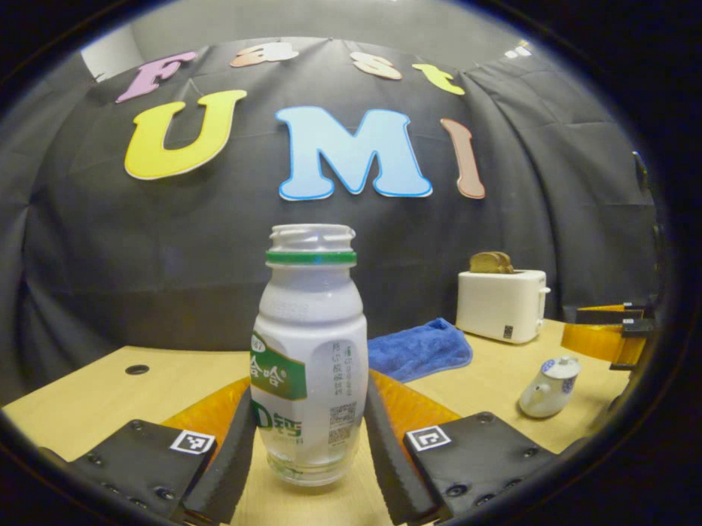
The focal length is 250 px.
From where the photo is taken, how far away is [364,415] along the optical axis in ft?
0.337

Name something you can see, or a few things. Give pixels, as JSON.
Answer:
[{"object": "white uncapped water bottle", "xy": [309, 355]}, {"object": "teapot", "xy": [548, 384]}]

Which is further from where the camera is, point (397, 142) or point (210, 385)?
point (397, 142)

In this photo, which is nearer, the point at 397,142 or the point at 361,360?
the point at 361,360

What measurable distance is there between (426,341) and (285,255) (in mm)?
402

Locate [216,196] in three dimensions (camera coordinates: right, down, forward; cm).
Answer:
(-26.7, -15.8, 41.2)

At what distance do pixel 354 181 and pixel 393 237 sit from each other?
16.4 cm

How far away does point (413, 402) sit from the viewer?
9.7 centimetres

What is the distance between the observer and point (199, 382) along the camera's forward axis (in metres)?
0.292

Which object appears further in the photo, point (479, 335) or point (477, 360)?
point (479, 335)

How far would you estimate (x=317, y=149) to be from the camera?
0.466 meters

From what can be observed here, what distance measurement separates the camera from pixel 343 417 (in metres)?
0.093

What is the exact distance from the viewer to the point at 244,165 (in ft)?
1.399

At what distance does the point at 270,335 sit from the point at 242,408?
5.0 centimetres

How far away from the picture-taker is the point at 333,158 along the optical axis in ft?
1.561

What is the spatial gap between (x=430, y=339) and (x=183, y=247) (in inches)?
20.88

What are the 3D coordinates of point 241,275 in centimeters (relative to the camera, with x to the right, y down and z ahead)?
(-21.5, 2.7, 43.4)

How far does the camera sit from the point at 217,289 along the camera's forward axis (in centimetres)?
42.0
